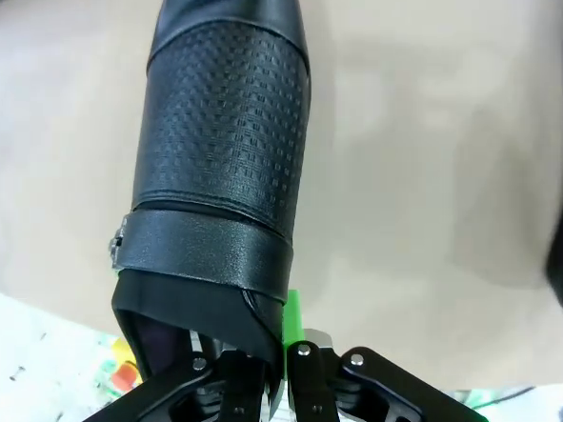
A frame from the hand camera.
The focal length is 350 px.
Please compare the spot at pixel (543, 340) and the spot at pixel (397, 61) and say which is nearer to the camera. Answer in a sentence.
Pretty sure it's the spot at pixel (397, 61).
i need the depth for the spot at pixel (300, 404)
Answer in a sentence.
The spot at pixel (300, 404) sits about 8.1 centimeters away.
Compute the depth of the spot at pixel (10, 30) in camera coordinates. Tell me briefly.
Approximately 24.5 centimeters.
